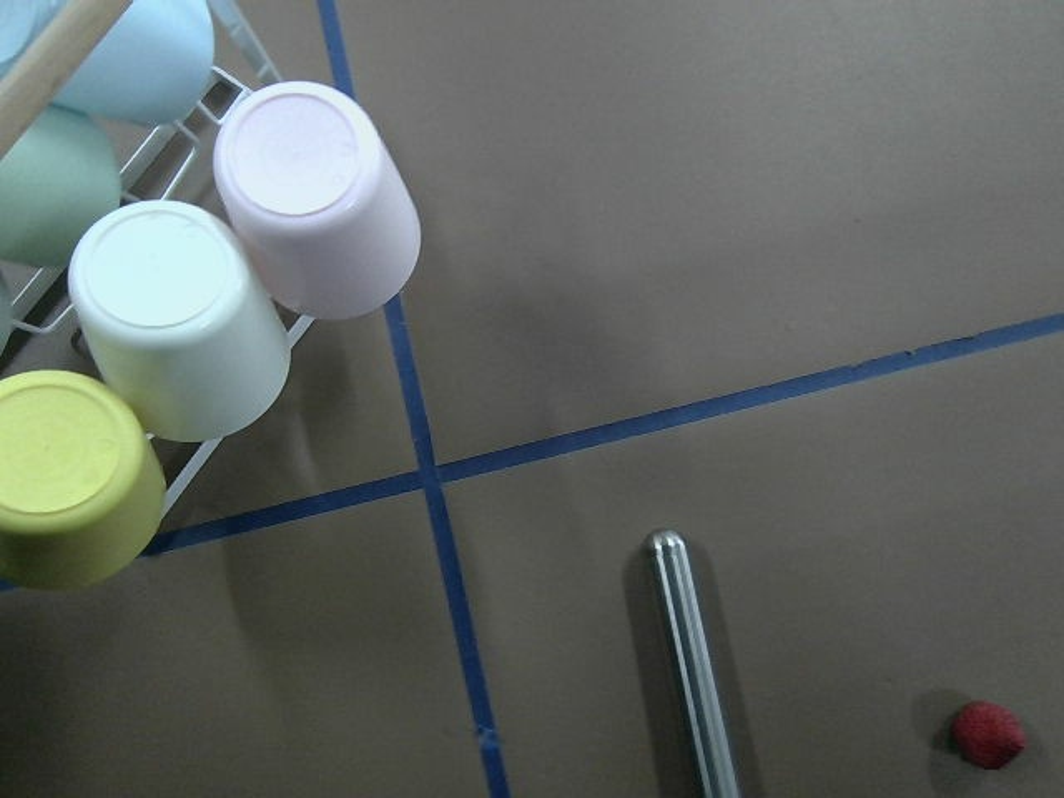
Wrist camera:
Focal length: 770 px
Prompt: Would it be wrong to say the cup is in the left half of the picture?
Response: no

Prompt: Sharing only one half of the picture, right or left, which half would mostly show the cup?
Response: left

